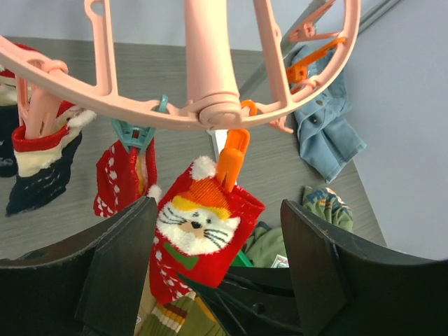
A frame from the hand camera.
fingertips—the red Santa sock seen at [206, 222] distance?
2.2 inches in a straight line.
